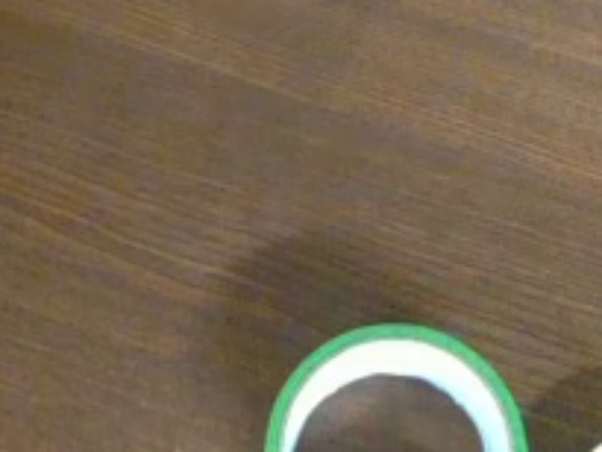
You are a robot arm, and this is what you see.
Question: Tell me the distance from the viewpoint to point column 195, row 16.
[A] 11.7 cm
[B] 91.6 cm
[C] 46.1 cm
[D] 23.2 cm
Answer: C

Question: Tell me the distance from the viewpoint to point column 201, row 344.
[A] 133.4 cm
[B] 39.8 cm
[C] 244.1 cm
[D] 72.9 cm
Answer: B

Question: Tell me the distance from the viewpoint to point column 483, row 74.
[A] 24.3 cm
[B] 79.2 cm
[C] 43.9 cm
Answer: C

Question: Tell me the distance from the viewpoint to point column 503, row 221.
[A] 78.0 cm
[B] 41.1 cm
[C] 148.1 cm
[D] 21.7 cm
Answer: B

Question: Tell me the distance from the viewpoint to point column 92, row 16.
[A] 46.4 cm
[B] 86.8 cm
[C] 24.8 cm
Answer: A

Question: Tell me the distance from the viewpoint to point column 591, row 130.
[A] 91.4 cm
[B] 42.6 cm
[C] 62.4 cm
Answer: B

